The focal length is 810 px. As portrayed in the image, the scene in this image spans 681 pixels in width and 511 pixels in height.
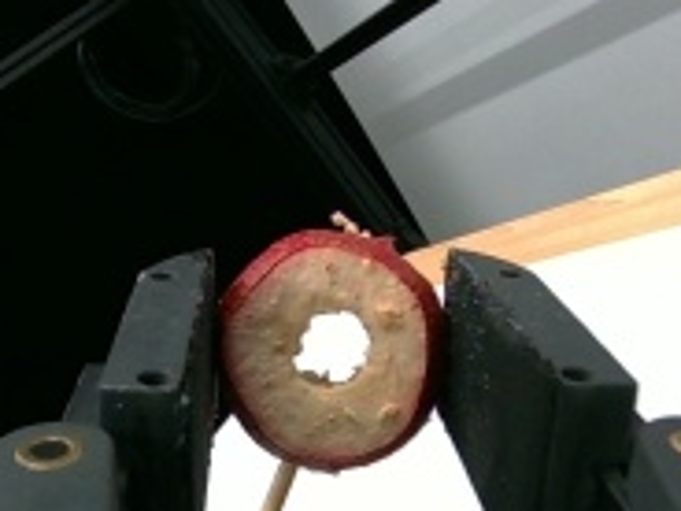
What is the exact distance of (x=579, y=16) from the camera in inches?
57.76

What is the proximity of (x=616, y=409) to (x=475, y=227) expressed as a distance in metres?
1.768

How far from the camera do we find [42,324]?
1262 millimetres

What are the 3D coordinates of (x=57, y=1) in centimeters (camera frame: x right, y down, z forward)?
(-49.4, -44.2, 136.2)

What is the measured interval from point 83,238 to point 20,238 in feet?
0.362

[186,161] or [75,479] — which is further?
[186,161]

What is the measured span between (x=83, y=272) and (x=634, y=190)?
3.408ft

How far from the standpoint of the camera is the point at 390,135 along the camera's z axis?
1795 mm

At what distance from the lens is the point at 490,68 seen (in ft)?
5.249

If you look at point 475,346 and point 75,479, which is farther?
point 475,346

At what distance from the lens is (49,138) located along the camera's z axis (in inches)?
52.33

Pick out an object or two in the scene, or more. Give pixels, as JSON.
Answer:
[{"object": "red fruit ring", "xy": [297, 390]}]

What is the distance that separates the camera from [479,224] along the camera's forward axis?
71.28 inches

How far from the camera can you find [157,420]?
7.2 cm

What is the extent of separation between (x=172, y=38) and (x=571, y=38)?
28.72 inches

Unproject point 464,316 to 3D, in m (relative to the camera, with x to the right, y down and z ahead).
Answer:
(0.014, 0.007, 0.097)

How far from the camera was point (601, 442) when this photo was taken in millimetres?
76

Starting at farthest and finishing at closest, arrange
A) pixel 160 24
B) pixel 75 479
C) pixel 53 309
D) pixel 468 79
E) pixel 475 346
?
1. pixel 468 79
2. pixel 160 24
3. pixel 53 309
4. pixel 475 346
5. pixel 75 479
